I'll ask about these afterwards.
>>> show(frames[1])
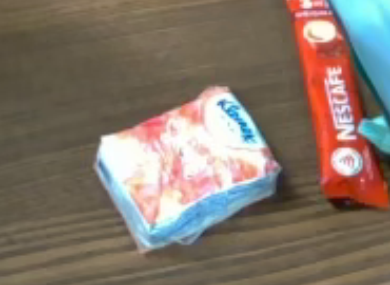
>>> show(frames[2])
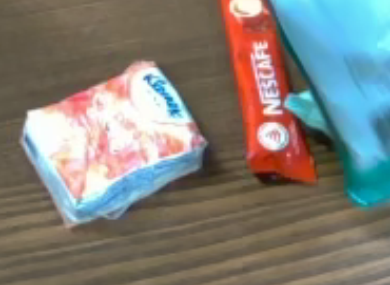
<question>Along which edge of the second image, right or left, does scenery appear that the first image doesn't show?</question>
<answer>right</answer>
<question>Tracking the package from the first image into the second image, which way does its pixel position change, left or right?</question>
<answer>left</answer>
